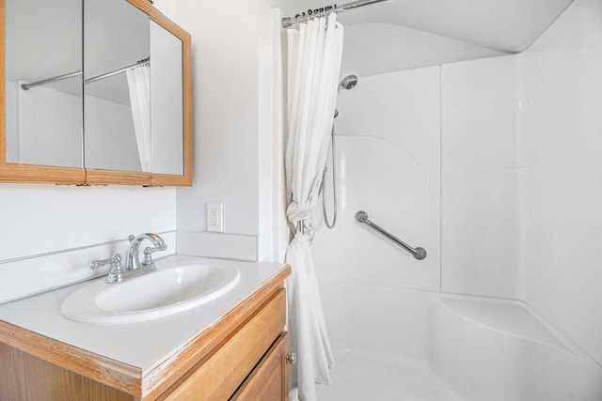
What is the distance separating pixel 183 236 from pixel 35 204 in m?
0.51

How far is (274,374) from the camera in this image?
0.79m

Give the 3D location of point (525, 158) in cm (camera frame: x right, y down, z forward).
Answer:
(127, -24, 136)

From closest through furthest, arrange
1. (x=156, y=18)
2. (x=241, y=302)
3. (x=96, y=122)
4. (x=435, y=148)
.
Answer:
(x=241, y=302) → (x=96, y=122) → (x=156, y=18) → (x=435, y=148)

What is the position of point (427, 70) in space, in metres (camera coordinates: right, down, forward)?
(0.79, -0.82, 1.50)

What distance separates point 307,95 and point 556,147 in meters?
1.21

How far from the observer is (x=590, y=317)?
943 mm

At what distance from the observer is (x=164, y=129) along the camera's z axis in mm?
967

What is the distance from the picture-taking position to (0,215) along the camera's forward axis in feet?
2.05

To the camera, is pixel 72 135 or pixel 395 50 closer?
pixel 72 135

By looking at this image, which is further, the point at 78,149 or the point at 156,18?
the point at 156,18

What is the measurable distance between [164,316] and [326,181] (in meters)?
1.29

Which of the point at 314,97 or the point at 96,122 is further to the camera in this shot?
the point at 314,97

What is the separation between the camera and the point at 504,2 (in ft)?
3.54

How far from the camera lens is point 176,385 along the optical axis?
1.44 ft

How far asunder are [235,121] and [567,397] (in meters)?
1.78

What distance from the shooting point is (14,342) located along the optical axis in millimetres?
508

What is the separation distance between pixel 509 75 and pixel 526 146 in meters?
0.42

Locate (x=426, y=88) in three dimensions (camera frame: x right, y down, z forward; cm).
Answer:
(79, -70, 150)

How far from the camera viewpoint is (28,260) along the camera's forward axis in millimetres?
669

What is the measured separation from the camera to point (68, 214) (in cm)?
76

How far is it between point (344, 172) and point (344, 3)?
3.03ft

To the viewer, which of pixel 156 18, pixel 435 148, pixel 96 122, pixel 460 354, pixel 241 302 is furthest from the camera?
pixel 435 148
